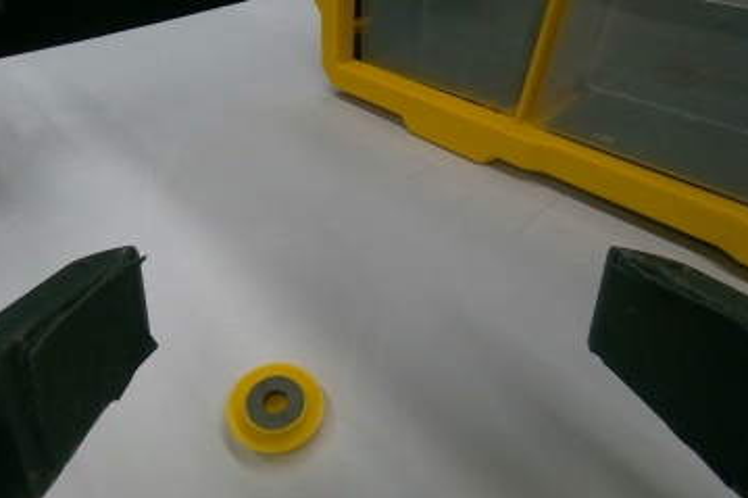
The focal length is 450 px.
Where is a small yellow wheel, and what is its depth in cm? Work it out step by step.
Location: (278, 403)
Edge pixels: (228, 408), (321, 408)
Apparent span = 321 − 228 = 93 px
True span ≈ 2.9 cm
Depth = focal length × true span / apparent span = 450 × 2.9 / 93 = 14.0 cm
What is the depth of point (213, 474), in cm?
12.9
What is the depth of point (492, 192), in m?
0.229
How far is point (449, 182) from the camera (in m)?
0.236
